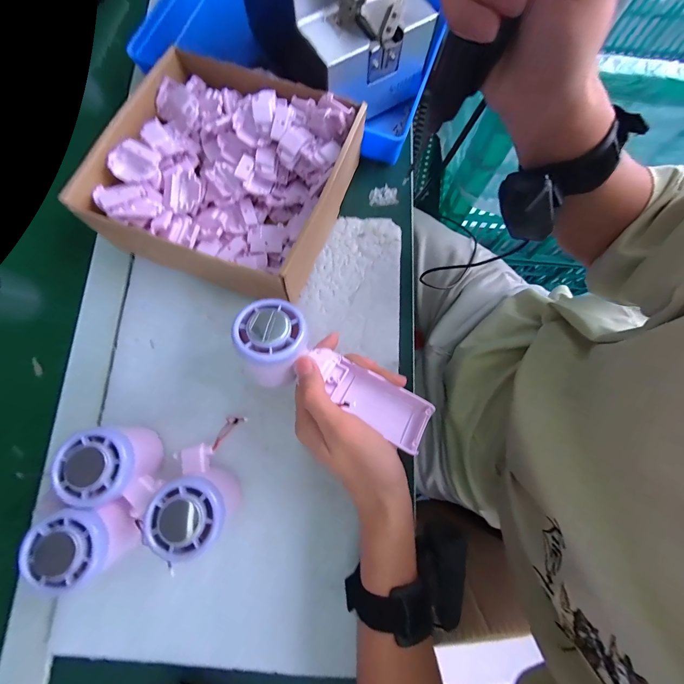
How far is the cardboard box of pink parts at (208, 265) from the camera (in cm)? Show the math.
Edges: (99, 136), (336, 223)
Real span ≈ 24.8 cm
Apparent span = √((336 − 99)² + (223 − 136)²) = 252 px
Focal length ≈ 310 px
Depth = focal length × real span ÷ apparent span = 310 × 24.8 ÷ 252 = 30.5 cm
